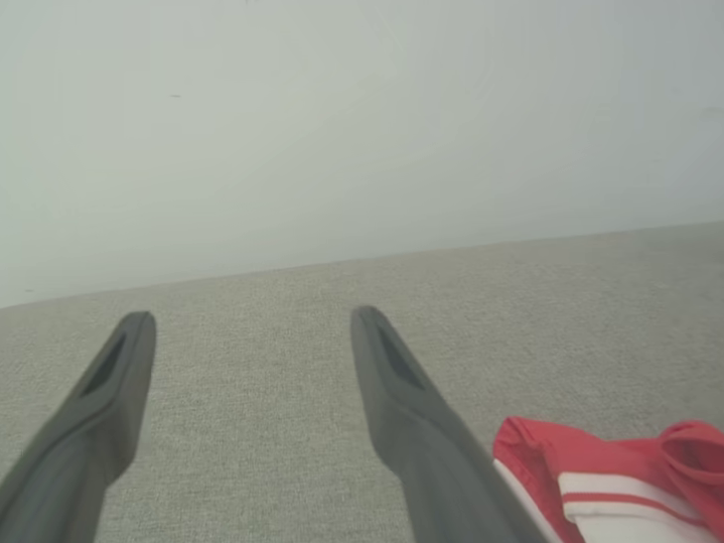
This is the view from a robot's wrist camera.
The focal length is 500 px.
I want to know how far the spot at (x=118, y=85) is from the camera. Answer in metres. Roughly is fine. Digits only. 0.55
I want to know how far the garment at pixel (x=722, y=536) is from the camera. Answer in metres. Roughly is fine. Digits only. 0.19
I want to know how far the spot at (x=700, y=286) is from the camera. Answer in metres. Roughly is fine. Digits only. 0.39
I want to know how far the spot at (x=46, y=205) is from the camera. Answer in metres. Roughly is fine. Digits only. 0.60
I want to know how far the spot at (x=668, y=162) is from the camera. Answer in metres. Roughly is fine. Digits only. 0.70
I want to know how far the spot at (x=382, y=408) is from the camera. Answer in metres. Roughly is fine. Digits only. 0.08
